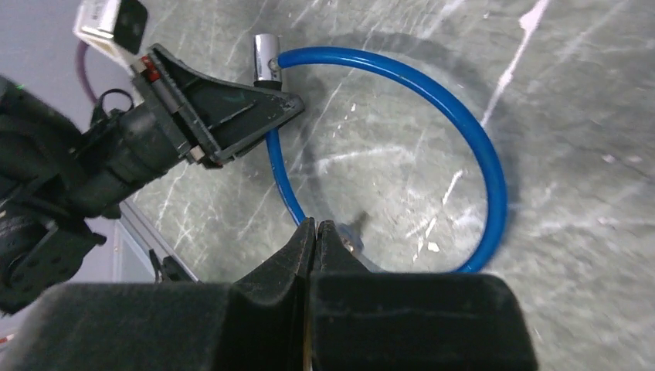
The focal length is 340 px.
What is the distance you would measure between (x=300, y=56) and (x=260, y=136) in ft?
0.233

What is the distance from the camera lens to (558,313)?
0.691ft

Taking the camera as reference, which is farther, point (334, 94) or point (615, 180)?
point (334, 94)

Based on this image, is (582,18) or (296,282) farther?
(582,18)

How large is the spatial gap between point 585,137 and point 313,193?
0.214 metres

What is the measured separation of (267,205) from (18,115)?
21.3cm

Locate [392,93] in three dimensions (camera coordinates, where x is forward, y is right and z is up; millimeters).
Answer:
(257, 45, 70)

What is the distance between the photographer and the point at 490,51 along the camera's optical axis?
0.212 metres

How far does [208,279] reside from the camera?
471 mm

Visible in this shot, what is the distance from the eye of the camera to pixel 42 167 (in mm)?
232

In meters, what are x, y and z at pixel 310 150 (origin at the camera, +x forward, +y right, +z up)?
(0.317, -0.021, 0.032)

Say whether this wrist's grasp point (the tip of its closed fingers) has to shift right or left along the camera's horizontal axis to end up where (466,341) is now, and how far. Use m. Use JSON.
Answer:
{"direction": "right", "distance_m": 0.018}

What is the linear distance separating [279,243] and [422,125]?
203 millimetres

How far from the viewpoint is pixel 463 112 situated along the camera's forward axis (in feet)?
0.669

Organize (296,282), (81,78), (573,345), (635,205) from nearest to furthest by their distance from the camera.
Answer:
(296,282)
(635,205)
(573,345)
(81,78)

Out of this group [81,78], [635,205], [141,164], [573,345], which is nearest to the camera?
[635,205]

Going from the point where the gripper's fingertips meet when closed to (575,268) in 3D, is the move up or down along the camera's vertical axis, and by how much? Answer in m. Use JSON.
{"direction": "down", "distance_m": 0.033}

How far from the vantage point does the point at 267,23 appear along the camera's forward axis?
0.326m

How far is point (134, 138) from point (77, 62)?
33.2 cm

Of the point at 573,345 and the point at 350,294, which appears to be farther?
the point at 573,345

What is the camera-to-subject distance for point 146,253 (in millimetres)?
574

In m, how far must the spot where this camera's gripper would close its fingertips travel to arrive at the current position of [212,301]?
0.117

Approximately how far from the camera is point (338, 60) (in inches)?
9.60

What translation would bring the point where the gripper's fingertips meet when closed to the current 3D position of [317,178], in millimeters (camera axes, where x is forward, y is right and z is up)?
(168, -10, 23)

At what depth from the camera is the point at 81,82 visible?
19.28 inches

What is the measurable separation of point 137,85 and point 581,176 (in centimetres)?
30.4

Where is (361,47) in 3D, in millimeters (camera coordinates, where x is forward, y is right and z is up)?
(268, 22, 109)
